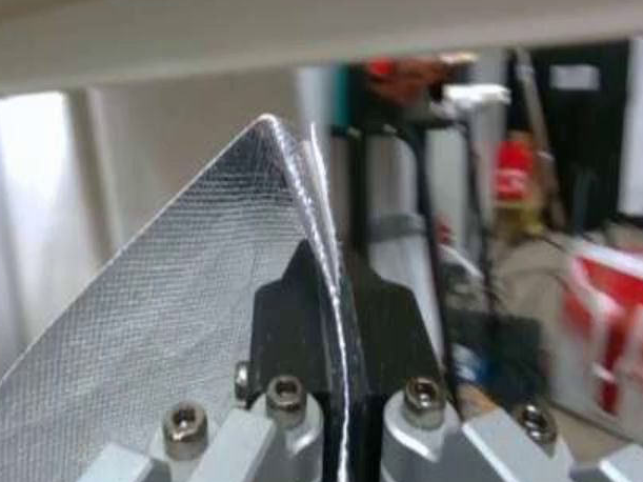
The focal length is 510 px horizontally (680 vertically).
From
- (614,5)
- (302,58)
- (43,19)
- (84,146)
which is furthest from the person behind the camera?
(84,146)

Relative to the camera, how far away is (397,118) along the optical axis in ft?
3.338

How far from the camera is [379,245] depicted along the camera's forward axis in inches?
45.91

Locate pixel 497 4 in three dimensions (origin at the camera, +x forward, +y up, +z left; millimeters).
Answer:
(229, 77, -76)

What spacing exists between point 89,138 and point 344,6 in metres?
0.945

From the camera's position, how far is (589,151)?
2.581 meters

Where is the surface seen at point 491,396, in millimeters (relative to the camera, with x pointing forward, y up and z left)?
(1199, -267, -387)

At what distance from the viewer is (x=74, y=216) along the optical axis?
1.236 metres

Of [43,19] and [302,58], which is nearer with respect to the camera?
[302,58]

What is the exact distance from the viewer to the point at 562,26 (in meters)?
0.223

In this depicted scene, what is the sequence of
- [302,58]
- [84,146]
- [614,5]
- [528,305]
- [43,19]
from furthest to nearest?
[528,305] > [84,146] > [43,19] > [302,58] > [614,5]

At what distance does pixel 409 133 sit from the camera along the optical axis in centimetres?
99.9

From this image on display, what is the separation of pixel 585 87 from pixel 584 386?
5.363 ft

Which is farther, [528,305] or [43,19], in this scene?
[528,305]

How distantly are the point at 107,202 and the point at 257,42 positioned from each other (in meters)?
0.933

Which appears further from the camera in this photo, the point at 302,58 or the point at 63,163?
the point at 63,163

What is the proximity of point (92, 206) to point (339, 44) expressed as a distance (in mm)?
951

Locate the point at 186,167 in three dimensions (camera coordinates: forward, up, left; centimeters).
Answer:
(106.7, 11.5, 28.5)

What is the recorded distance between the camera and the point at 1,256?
1.329m

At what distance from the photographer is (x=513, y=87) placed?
2.640 m

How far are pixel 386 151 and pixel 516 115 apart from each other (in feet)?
5.494

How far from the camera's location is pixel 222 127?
1.015 m

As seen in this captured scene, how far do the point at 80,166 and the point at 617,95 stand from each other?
2387mm
